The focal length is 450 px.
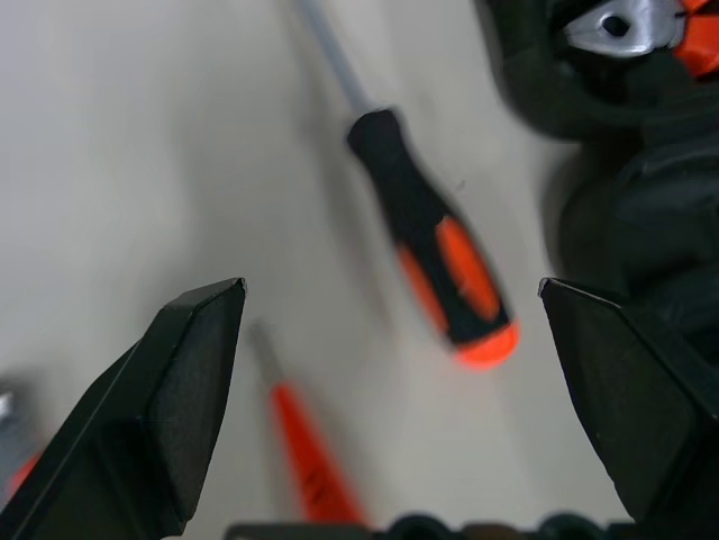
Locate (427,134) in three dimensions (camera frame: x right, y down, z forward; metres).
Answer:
(0.024, -0.050, 0.163)

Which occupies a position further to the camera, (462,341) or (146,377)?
(462,341)

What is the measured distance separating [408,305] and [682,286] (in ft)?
0.33

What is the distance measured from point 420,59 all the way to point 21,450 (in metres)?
0.18

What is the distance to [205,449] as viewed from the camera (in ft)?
0.26

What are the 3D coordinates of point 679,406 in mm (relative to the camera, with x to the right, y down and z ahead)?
(44, 19, 61)

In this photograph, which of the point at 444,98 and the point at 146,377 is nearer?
the point at 146,377

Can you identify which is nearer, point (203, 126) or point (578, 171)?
point (203, 126)

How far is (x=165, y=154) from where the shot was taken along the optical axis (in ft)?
0.47

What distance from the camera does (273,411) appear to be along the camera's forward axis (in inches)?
5.43

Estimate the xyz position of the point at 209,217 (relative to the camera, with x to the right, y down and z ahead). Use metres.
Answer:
(-0.049, -0.017, 0.143)

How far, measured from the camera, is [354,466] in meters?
0.14

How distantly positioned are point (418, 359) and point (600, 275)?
2.68 inches

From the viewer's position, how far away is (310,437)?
13.9 cm

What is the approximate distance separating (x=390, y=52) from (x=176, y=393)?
144 mm

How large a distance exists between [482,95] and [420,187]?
5.2 cm

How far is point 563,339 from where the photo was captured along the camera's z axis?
96mm

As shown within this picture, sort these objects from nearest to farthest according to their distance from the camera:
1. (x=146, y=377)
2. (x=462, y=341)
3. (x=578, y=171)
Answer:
(x=146, y=377), (x=462, y=341), (x=578, y=171)

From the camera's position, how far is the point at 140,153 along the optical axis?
140mm

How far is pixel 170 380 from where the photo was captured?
0.07 m

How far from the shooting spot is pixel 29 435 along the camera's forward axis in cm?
12.0

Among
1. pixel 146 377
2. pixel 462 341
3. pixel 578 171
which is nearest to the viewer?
pixel 146 377

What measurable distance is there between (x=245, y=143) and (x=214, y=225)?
30mm
